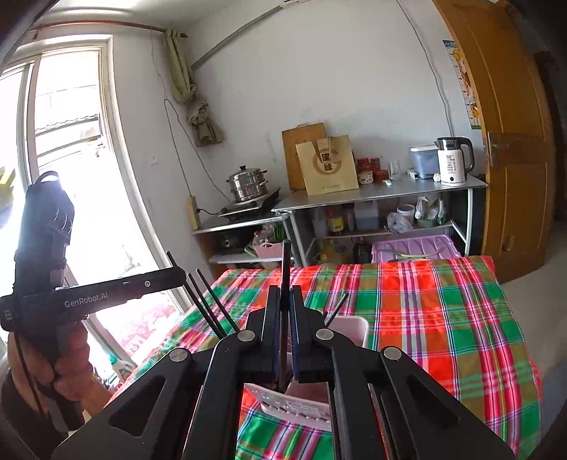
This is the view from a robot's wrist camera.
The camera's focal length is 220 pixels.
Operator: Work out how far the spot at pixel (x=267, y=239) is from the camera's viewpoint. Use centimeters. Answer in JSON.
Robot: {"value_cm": 132.8}
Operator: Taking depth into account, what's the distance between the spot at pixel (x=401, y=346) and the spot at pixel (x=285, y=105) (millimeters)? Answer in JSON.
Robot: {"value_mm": 1536}
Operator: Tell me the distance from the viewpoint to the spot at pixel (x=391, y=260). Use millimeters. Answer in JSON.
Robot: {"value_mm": 1090}
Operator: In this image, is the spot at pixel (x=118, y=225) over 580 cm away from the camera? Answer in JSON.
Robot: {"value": false}
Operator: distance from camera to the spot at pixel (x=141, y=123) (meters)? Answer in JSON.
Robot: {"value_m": 1.057}
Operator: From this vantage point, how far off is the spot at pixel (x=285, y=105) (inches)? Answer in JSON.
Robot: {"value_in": 52.6}
